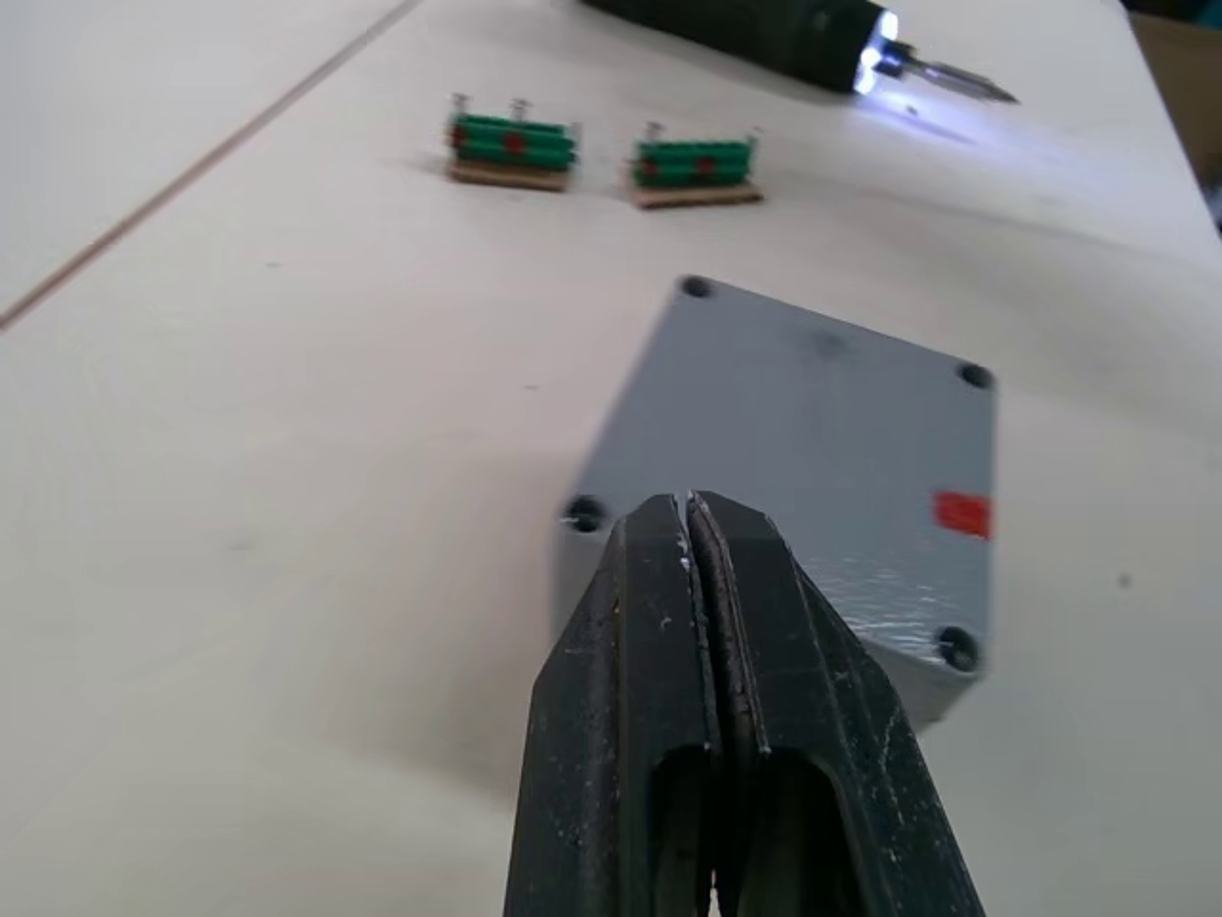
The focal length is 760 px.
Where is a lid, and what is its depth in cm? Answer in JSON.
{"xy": [823, 459], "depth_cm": 13.8}
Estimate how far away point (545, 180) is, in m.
0.275
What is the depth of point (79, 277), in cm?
22.5
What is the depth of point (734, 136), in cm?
32.0
